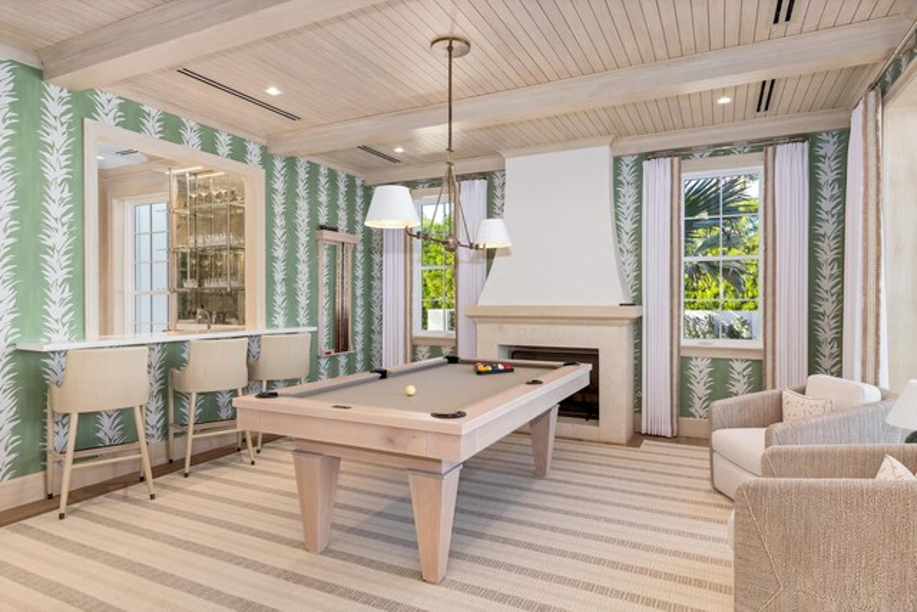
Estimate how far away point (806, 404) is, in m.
3.252
